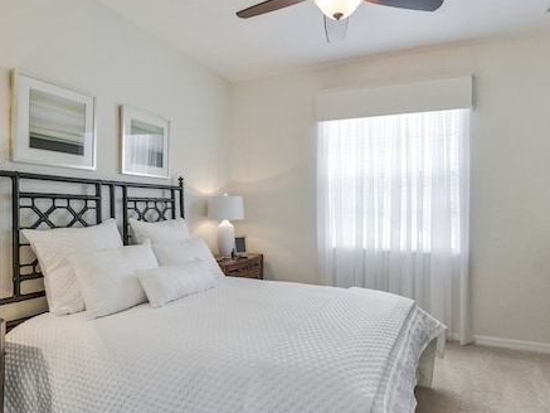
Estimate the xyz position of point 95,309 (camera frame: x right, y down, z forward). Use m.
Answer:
(-0.96, 0.55, 2.04)

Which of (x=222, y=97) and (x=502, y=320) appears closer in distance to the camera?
(x=502, y=320)

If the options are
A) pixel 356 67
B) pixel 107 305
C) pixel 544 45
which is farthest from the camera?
pixel 356 67

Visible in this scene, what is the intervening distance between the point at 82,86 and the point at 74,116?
25cm

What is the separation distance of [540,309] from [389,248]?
1.41 m

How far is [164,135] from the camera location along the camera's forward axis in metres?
3.46

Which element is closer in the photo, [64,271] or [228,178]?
[64,271]

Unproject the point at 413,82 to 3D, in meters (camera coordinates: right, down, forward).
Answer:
(1.34, -1.19, 3.51)

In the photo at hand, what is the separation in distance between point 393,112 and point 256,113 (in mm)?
1601

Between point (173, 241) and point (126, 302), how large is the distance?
77 cm

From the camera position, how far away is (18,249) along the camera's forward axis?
226 centimetres

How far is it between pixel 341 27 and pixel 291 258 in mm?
2560

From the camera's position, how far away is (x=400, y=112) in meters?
3.54

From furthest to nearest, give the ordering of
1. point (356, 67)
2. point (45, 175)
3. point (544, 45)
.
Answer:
point (356, 67) → point (544, 45) → point (45, 175)

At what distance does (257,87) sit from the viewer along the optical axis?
4367 millimetres

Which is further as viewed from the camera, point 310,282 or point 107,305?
point 310,282

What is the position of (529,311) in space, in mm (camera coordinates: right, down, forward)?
(2295, 946, 3168)

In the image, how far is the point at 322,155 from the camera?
396cm

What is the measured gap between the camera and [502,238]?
326 centimetres

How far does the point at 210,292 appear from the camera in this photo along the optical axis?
99.2 inches

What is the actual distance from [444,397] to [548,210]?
192cm

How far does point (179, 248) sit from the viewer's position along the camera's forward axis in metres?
2.74

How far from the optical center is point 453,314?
134 inches
